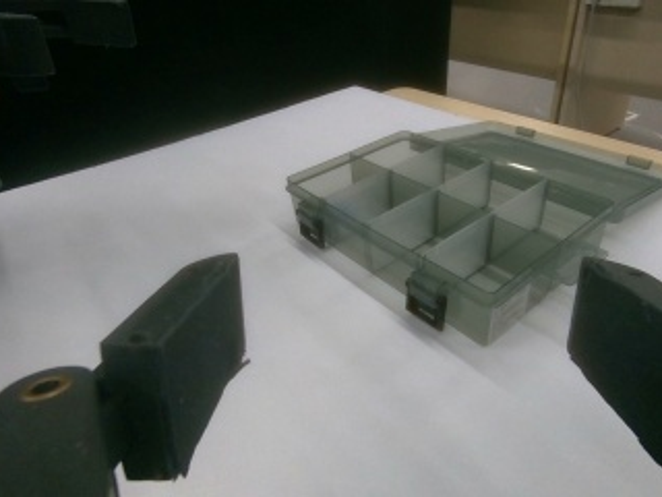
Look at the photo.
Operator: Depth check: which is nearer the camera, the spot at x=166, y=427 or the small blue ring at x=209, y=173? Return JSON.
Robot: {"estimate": null}
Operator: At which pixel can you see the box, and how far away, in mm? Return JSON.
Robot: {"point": [466, 230], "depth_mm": 269}
